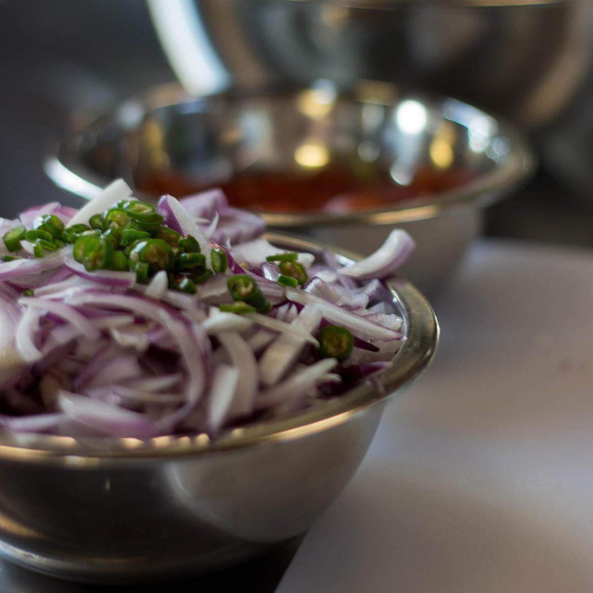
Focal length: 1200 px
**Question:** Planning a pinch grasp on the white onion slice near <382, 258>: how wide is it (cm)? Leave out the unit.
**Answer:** 0.8

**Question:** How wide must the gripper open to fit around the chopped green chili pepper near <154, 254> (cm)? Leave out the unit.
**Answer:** 1.1

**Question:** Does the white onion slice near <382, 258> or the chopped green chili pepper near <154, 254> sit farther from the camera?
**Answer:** white onion slice

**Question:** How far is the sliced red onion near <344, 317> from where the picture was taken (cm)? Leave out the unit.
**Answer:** 31.9

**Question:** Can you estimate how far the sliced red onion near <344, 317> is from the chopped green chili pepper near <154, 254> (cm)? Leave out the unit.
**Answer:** 5.3

